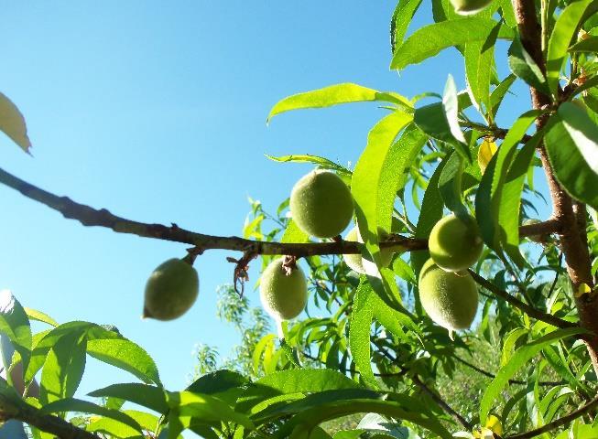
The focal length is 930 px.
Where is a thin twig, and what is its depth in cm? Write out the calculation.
Position in the image: (521, 304)
Edges: (468, 271), (578, 326)
Size in the image = sqrt((578 - 468)**2 + (326 - 271)**2) = 123 px
Actual size ~ 7.3 cm
Distance = focal length * actual size / size in the image = 930 * 7.3 / 123 = 55.2 cm
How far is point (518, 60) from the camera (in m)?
0.466
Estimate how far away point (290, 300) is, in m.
0.544
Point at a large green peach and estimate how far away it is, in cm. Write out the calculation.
Position in the image: (448, 296)
Edges: (424, 264), (470, 325)
Size in the image = sqrt((470 - 424)**2 + (325 - 264)**2) = 76 px
Actual size ~ 4.2 cm
Distance = focal length * actual size / size in the image = 930 * 4.2 / 76 = 51.4 cm
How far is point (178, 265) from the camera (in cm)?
47.0
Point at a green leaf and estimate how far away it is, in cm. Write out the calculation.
Position in the image: (378, 179)
Edges: (375, 260), (387, 115)
Size in the image = sqrt((387 - 375)**2 + (260 - 115)**2) = 145 px
Actual size ~ 7.7 cm
Distance = focal length * actual size / size in the image = 930 * 7.7 / 145 = 49.4 cm
